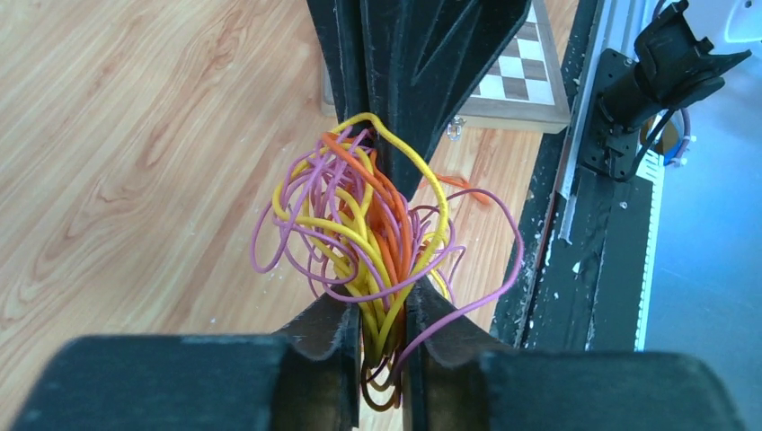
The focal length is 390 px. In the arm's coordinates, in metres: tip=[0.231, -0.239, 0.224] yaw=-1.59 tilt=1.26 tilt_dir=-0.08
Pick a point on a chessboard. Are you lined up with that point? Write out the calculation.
Chessboard: pixel (517, 101)
Where the gripper would land, going straight down: (384, 264)
Gap right in the picture ≈ 0.187 m
Gap up in the picture ≈ 0.250 m
Picture right, in the arm's axes = (cos(yaw), sin(yaw)) = (cos(-1.59), sin(-1.59)) = (-0.019, -1.000)
Picture up, in the arm's axes = (-sin(yaw), cos(yaw)) = (1.000, -0.019)
Move = gap right × picture right + gap up × picture up = 0.187 × (-0.019, -1.000) + 0.250 × (1.000, -0.019) = (0.246, -0.192) m
New position = tip + move = (0.231, -0.239) + (0.246, -0.192) = (0.477, -0.431) m
Distance to move = √(0.246² + (-0.192)²) = 0.312 m
Lined up (within 0.02 m)? 0.312 ≥ 0.02, so no
